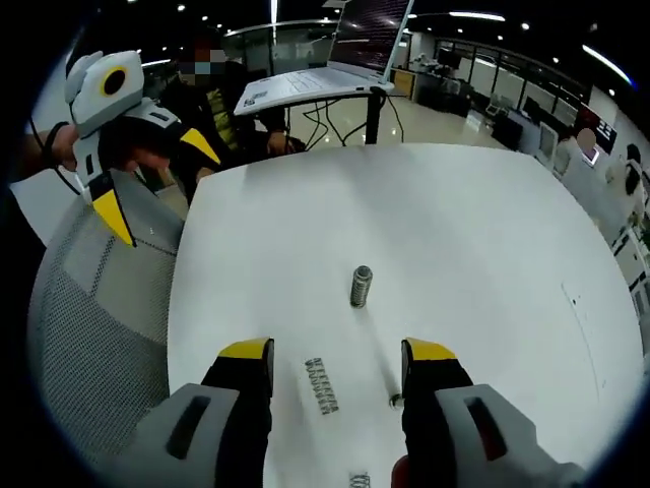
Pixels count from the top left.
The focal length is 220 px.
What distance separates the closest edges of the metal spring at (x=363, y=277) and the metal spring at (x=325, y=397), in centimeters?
6.2

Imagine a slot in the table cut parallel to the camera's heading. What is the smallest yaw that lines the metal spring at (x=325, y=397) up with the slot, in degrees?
15

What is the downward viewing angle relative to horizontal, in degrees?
51

